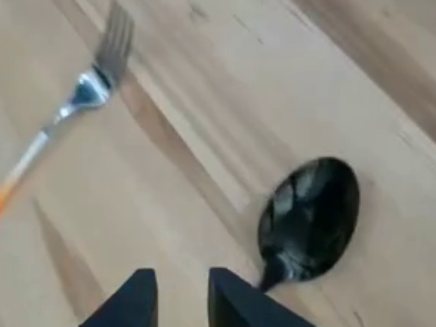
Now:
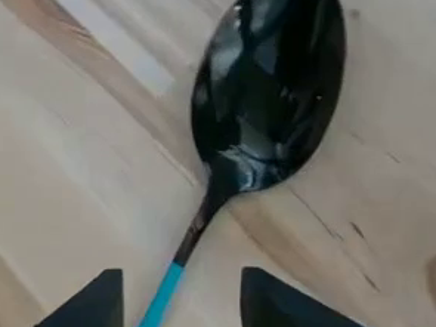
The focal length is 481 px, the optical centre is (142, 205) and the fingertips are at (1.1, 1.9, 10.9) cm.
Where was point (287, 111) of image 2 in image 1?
[318, 242]
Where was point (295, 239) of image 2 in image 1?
[315, 317]
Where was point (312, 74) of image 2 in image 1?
[335, 226]
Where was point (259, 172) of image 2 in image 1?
[298, 271]
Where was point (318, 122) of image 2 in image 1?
[337, 250]
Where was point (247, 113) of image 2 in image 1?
[294, 236]
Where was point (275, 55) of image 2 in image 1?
[312, 213]
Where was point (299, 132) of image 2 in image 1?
[325, 253]
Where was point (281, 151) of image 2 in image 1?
[313, 262]
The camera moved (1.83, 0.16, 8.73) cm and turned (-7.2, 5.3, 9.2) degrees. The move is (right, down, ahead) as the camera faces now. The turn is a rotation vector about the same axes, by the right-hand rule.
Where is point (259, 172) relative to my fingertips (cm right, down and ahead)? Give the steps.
Same point in image 1: (298, 271)
Lens distortion: small
Without the rotation = (298, 271) rotated by (7.2, -5.3, -9.2) degrees = (253, 188)
Shift in y = 188 - 172 = 16 px
Pixels from centre = 188 - 205 = -17 px
Depth = (focal length * move down - pixels from centre * move ahead) / shift = (481 * 0.16 - (-17) * 8.73) / 16 = (76.96 - (-148.41)) / 16 = 225.37 / 16 = 14.1 cm
Right of the camera = (x - centre x) * depth / focal length = (259 - 142) * 14.1 / 481 = 3.4 cm
Down from the camera = (y - centre y) * depth / focal length = (172 - 205) * 14.1 / 481 = -1.0 cm
From the fingertips = (right, down, depth) - fingertips = (3.4, -1.0, 14.1) - (1.1, 1.9, 10.9) = (2.3, -2.9, 3.2) cm
Is that point where the fingertips would close? no
